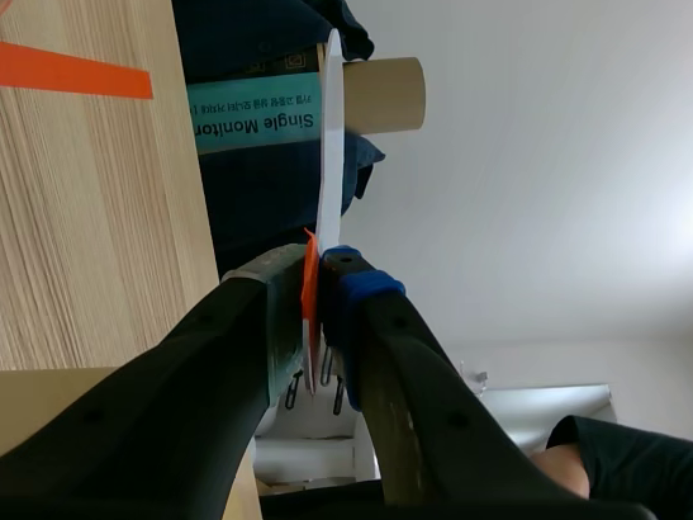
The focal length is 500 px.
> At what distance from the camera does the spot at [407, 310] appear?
approx. 3.8 inches
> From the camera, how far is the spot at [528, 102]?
approx. 42.7 inches
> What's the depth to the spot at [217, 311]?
approx. 3.6 inches
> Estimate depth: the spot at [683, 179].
approx. 50.7 inches
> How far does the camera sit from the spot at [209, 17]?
approx. 17.3 inches
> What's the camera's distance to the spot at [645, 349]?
approx. 92.9 inches
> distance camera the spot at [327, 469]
approx. 88.4 inches
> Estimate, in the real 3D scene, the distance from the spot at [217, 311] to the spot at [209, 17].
approx. 16.8 inches
